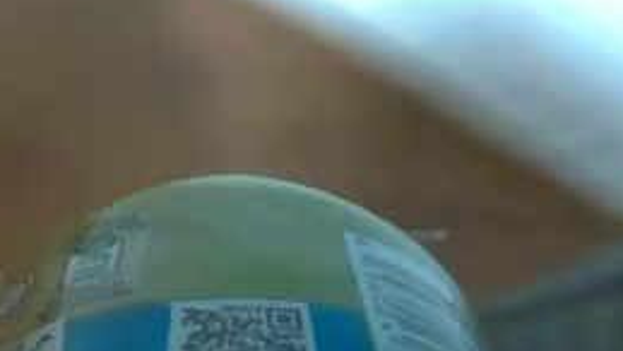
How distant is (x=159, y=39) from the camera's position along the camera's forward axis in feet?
1.62

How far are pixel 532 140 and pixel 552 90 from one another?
64 mm

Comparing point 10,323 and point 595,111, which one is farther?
point 595,111

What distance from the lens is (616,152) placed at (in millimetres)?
613

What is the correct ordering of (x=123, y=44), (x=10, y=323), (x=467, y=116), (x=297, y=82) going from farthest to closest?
(x=467, y=116)
(x=297, y=82)
(x=123, y=44)
(x=10, y=323)

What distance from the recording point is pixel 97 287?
0.07 meters

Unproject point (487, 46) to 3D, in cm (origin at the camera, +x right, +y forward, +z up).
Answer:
(11.7, 54.4, 8.7)

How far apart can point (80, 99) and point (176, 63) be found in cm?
7.2

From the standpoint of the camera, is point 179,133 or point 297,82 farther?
point 297,82

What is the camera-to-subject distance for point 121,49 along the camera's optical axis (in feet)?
1.56

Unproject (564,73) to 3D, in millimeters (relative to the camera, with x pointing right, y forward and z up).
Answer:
(169, 549, 69)

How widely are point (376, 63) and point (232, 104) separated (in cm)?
13.0

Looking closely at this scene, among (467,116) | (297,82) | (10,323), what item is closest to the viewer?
(10,323)

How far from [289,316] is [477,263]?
0.53 metres

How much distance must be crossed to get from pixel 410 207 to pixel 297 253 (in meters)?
0.49

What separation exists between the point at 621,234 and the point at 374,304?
65.4cm

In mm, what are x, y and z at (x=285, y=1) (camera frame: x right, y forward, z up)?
(-20, 547, 121)

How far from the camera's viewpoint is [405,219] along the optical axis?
557 millimetres

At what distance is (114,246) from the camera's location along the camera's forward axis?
0.266ft

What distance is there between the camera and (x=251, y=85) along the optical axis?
0.52 m

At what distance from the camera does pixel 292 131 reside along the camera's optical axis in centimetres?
52.8

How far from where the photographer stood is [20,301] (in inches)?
3.14
